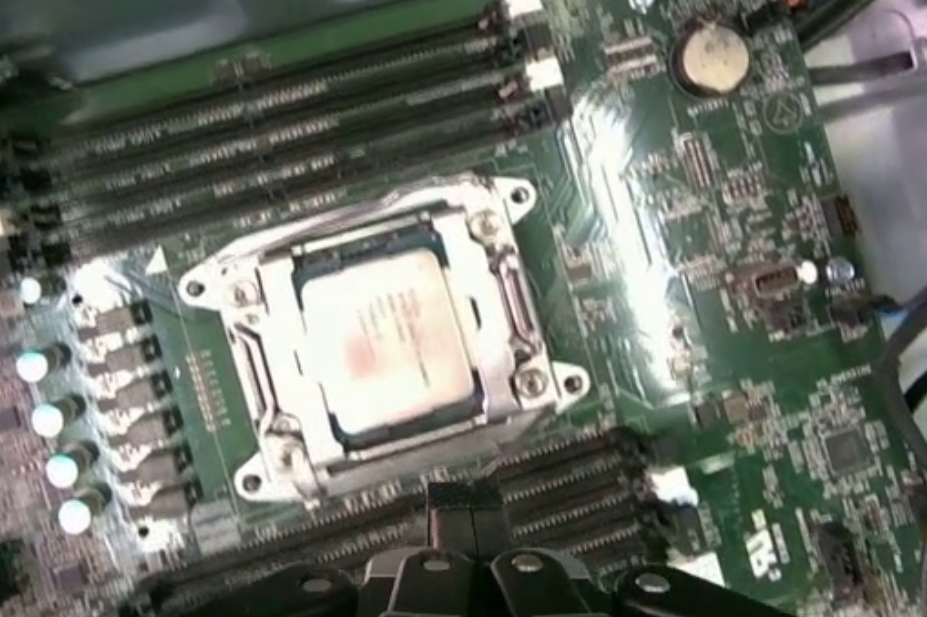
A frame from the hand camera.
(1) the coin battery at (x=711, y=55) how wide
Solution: approximately 24mm
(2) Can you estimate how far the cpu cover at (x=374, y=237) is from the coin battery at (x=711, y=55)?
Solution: approximately 110mm
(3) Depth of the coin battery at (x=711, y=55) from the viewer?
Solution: approximately 208mm
